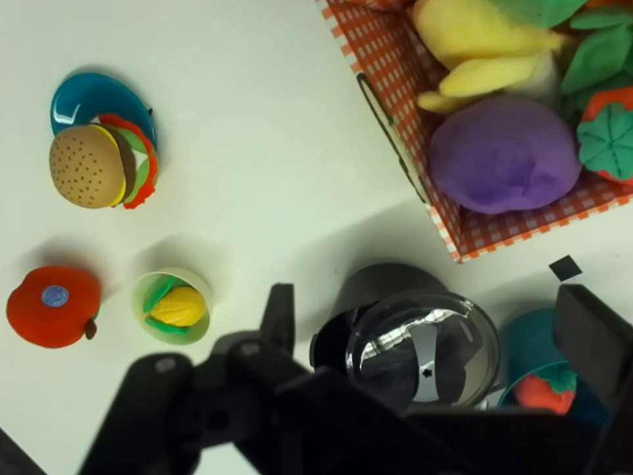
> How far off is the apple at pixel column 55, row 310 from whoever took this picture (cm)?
~44.6 centimetres
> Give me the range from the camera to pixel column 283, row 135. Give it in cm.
~39.4 centimetres
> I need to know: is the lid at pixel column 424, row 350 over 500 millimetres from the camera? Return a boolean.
false
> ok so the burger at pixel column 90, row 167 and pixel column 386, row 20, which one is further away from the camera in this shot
the burger at pixel column 90, row 167
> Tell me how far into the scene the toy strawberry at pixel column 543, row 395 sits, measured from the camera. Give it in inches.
~15.2 inches
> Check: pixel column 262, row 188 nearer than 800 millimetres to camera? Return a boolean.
true
